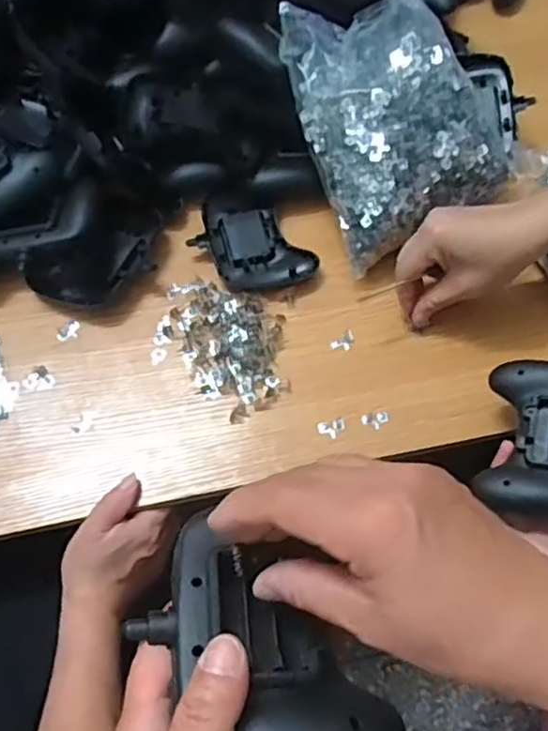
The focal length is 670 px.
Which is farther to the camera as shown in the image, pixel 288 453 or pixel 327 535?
pixel 288 453

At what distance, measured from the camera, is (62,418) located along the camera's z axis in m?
0.574

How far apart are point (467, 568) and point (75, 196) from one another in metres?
0.514

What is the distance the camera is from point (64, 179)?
2.033ft

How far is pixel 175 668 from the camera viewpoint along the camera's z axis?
25.8 centimetres

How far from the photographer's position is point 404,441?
55.4cm

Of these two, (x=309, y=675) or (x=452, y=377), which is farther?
(x=452, y=377)

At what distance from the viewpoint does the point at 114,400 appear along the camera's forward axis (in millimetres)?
575

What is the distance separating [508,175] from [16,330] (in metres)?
0.469

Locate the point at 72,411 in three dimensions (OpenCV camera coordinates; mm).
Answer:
(-170, 40, 575)

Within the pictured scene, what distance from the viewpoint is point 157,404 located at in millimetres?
569

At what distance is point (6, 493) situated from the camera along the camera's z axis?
555 millimetres

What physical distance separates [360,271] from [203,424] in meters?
0.197

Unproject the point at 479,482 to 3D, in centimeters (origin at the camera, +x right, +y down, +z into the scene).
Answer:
(15.3, 8.7, 48.2)

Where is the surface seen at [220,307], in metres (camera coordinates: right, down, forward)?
(-0.048, -0.051, 0.607)

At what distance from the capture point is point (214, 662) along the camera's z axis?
24.0 centimetres

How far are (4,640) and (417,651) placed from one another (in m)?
0.476

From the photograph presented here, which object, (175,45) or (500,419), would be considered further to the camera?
(175,45)

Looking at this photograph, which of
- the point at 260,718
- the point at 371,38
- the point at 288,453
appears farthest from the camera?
the point at 371,38

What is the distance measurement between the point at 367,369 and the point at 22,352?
11.90 inches

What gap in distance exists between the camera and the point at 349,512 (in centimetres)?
22.3

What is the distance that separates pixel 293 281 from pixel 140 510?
9.65 inches

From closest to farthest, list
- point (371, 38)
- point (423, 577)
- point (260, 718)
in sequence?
point (423, 577), point (260, 718), point (371, 38)
